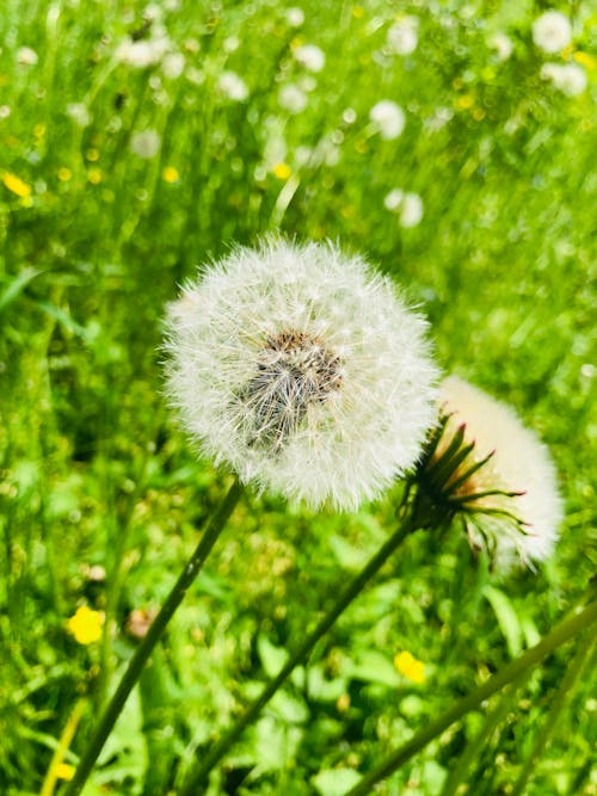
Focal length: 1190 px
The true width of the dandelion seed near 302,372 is 4.5 centimeters.
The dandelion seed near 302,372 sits 18.5 centimeters from the camera.
